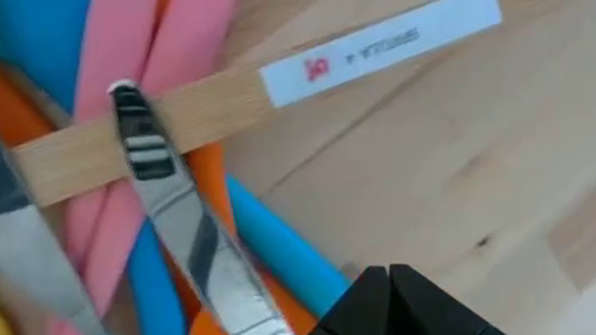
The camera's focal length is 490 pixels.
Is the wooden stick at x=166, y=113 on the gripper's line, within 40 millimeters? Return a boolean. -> false
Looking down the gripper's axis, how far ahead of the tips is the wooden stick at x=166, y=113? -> Approximately 4.3 centimeters.
